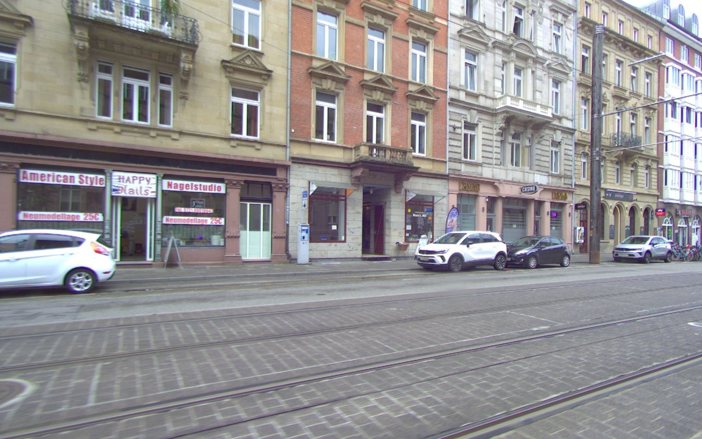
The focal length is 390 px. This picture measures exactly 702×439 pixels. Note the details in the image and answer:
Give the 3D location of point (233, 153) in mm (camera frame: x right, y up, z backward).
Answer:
(-4559, 2462, -15399)

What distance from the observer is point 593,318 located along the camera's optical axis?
6277mm

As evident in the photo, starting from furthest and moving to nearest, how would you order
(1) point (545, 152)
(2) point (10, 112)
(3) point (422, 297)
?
(1) point (545, 152)
(2) point (10, 112)
(3) point (422, 297)

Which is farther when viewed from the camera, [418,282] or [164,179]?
[164,179]

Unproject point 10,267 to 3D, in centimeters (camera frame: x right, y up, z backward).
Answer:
(-744, -101, -860)

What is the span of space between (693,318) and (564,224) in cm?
2203

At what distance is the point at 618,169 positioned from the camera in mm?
30168

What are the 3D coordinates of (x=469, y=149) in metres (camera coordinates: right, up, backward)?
(6.92, 3.94, -22.92)

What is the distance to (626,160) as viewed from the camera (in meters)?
30.5

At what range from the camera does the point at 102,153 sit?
13.4 m

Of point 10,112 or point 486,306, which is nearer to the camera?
point 486,306

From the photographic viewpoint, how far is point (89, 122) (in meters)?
13.3

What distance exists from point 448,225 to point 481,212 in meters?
3.09

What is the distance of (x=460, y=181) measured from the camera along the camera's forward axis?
71.3ft

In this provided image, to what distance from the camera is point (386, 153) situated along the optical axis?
1818 cm

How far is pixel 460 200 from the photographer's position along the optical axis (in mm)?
22041

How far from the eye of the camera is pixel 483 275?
13.0 metres

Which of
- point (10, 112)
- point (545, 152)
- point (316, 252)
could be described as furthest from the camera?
point (545, 152)

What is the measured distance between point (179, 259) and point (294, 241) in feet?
14.8

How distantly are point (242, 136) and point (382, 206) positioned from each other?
24.7 feet

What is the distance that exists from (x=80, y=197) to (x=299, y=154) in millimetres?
10218

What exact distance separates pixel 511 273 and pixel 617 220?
2222cm

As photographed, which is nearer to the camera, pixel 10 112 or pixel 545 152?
pixel 10 112
